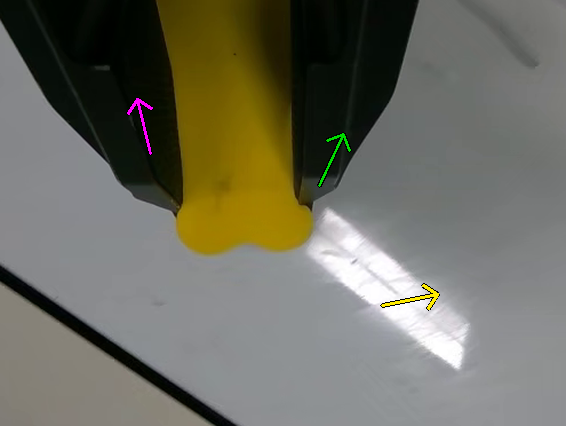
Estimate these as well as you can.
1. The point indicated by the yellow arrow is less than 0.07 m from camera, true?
nope
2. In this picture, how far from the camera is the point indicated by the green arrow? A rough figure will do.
around 0.07 m
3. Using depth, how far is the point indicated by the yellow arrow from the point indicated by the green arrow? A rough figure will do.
around 0.07 m
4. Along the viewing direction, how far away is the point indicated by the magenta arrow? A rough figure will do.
around 0.07 m
